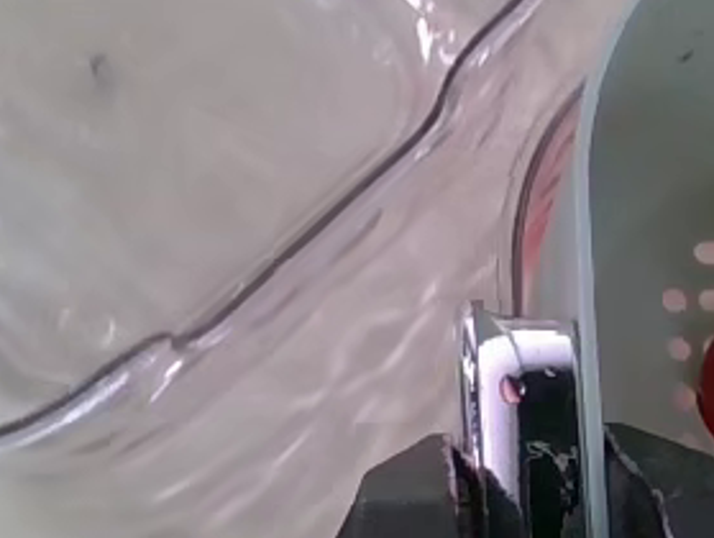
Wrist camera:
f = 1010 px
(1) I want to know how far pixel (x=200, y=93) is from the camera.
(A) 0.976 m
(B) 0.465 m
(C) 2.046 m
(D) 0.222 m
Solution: (D)
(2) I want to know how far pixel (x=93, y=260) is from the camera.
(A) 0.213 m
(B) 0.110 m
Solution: (A)
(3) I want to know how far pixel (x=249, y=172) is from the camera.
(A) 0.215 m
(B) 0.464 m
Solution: (A)
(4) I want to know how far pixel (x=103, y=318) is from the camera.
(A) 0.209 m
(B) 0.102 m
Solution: (A)
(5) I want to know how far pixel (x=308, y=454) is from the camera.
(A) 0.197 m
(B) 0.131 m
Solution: (A)
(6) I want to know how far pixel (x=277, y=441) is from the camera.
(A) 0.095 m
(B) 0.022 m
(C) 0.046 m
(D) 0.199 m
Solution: (D)
